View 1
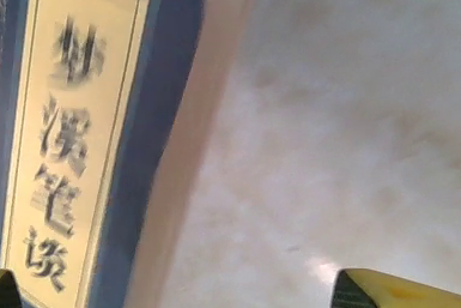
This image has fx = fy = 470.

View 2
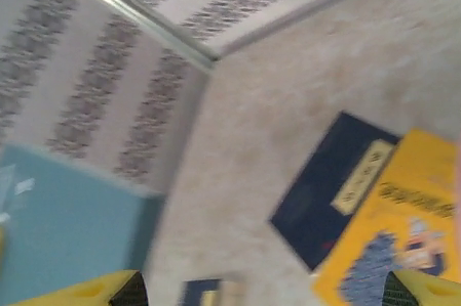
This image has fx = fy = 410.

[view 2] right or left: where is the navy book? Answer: right
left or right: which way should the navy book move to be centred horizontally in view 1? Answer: right
